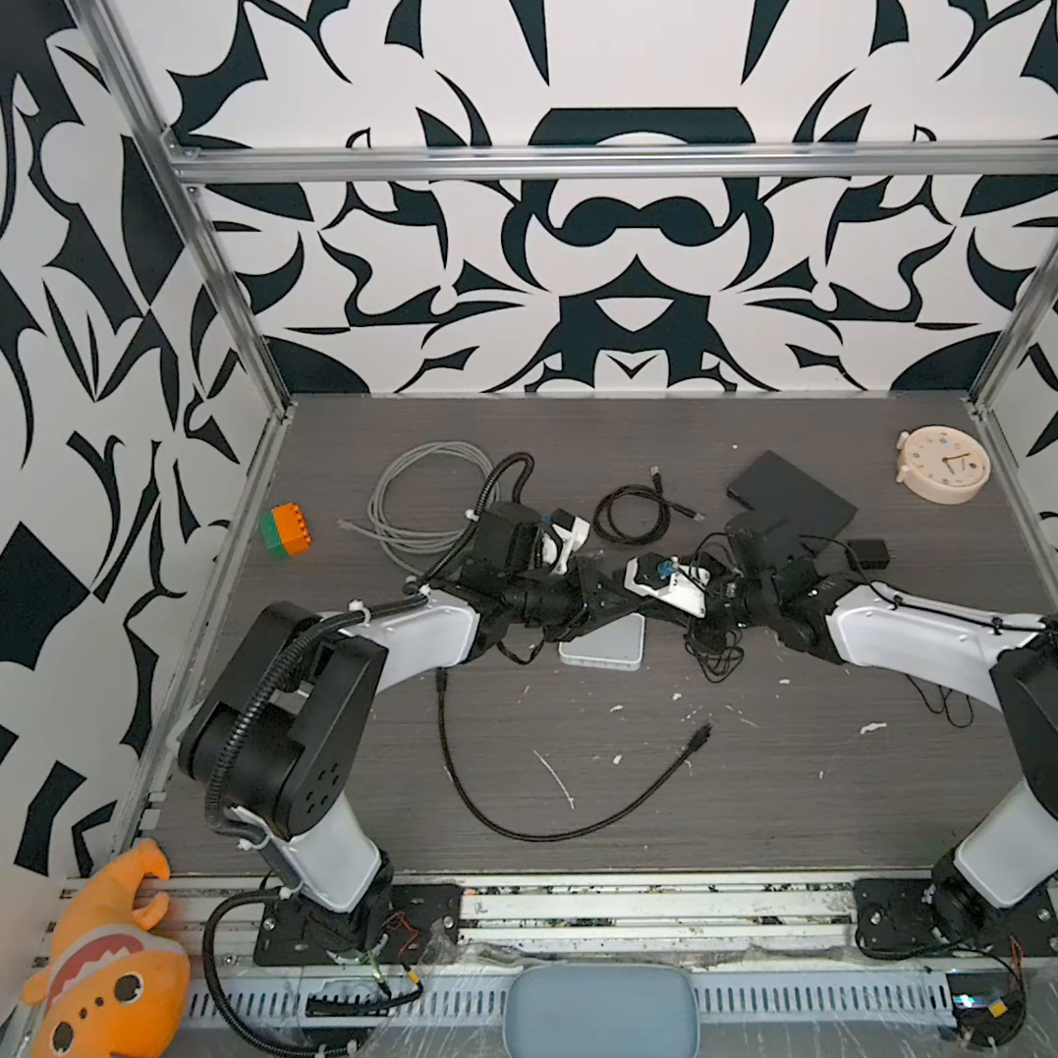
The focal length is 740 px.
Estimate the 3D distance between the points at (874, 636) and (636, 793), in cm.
36.7
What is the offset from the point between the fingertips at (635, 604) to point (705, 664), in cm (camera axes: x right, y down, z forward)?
9.1, 8.4, 4.7
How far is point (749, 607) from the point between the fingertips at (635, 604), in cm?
16.4
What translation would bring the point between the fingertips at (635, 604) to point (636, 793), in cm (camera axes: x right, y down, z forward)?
-0.1, 20.5, -4.4
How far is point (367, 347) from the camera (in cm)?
121.8
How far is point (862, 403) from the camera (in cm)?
127.3
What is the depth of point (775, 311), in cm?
117.5
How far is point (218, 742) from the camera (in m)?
0.47
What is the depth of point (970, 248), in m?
1.09
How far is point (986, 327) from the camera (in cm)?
119.7
